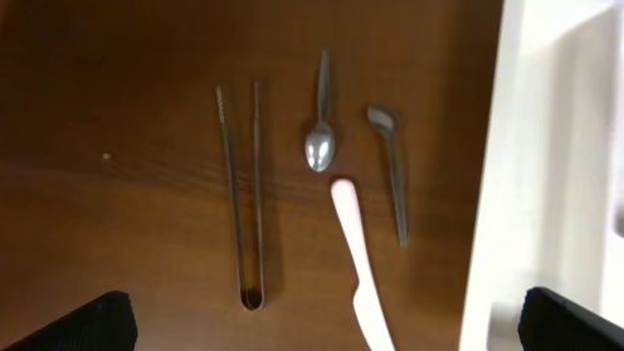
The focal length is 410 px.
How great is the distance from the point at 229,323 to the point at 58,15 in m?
0.410

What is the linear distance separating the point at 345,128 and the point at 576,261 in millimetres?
226

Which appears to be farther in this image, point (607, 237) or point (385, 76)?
point (385, 76)

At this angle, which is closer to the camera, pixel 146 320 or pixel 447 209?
pixel 447 209

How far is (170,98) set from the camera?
434mm

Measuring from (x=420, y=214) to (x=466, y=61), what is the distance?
15.4cm

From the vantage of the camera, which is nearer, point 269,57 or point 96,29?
point 269,57

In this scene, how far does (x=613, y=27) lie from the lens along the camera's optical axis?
1.055 feet

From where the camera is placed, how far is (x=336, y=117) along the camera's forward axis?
39.4 cm

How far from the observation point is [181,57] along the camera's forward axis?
443 mm

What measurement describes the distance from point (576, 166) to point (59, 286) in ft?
1.624

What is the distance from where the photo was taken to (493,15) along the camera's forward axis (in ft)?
1.264

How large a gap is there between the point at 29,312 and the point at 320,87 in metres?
0.360

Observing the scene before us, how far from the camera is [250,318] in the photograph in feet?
1.207

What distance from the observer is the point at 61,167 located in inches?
17.40

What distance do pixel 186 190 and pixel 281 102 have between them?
127mm

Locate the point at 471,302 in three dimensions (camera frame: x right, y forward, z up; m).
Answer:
(0.115, 0.290, -0.091)

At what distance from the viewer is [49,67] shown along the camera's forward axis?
47.5cm

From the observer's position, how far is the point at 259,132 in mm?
406

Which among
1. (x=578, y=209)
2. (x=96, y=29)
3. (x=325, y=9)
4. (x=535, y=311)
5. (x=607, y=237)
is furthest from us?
(x=96, y=29)

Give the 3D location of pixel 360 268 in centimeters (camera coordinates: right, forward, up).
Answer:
(4.3, 35.7, -8.1)

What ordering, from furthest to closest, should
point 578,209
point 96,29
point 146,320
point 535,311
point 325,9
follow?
point 96,29, point 325,9, point 146,320, point 578,209, point 535,311

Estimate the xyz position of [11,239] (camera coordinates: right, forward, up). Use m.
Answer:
(-0.309, 0.434, -0.066)
